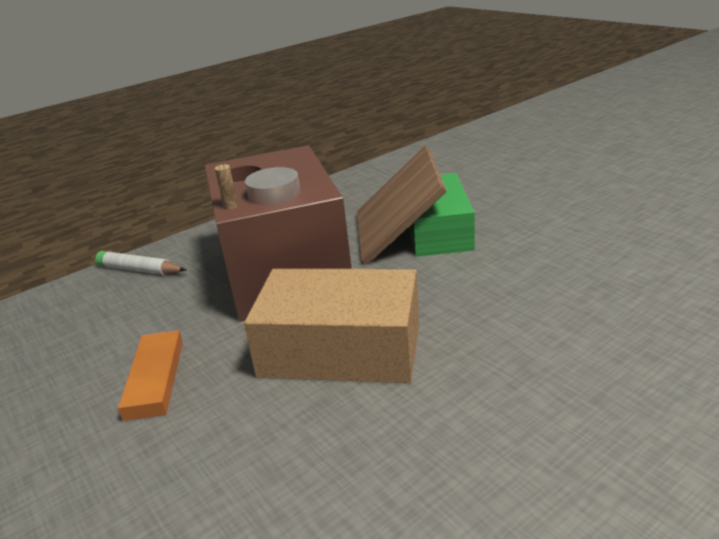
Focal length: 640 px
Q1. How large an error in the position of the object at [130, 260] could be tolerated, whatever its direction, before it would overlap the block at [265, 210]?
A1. 3 centimeters

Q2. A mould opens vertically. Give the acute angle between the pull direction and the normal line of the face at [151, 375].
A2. 0°

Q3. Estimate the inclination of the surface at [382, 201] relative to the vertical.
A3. 49°

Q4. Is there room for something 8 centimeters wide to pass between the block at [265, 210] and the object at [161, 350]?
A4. no

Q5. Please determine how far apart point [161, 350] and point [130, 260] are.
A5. 14 centimeters

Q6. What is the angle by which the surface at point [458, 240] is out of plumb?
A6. 0°

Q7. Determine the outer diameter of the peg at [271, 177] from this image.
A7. 4 centimeters

